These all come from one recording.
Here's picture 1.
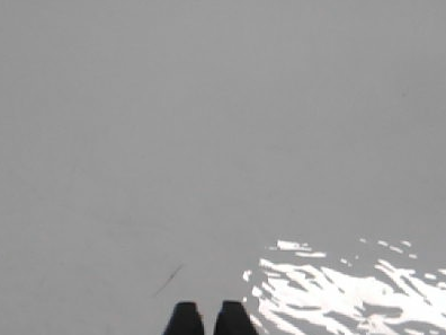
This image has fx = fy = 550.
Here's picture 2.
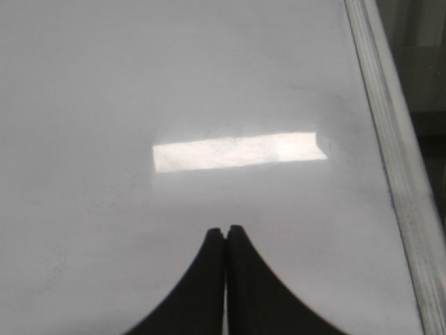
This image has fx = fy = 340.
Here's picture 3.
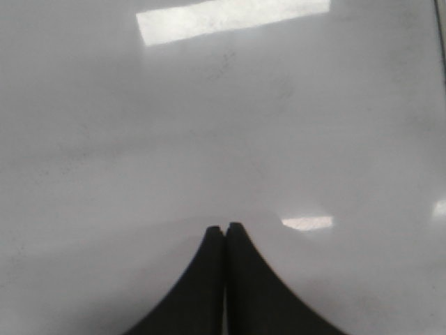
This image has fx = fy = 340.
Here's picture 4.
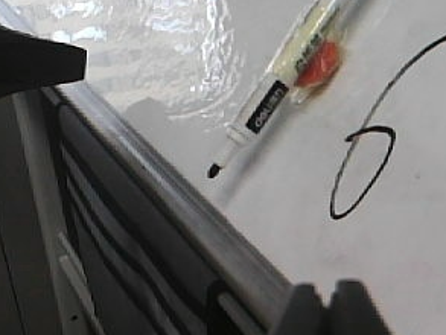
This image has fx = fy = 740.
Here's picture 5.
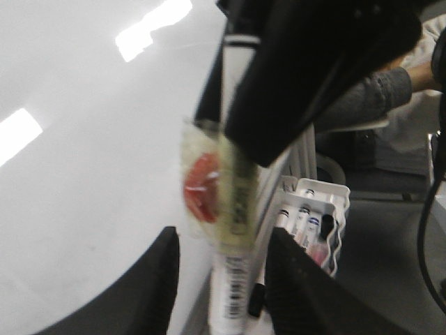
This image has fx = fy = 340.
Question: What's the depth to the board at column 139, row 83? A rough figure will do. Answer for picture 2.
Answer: Maybe 23 cm.

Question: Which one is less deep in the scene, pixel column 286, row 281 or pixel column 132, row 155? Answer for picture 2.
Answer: Pixel column 286, row 281 is closer to the camera.

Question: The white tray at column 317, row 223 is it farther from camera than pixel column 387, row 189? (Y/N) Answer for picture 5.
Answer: N

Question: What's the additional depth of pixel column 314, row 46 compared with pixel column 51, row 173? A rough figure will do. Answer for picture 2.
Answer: 3 cm farther.

